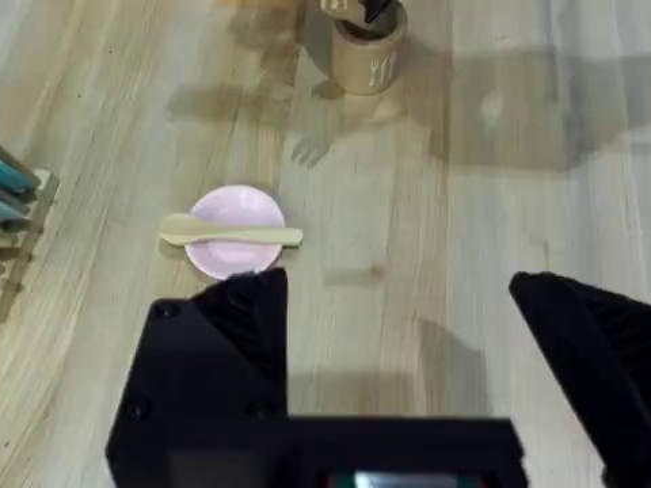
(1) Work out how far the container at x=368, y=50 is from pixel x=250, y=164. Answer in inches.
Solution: approx. 5.1 in
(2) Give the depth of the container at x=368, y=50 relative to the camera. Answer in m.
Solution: approx. 0.391 m
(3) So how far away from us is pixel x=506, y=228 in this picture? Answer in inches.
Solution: approx. 15.6 in
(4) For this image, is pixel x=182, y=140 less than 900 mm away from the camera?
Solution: yes
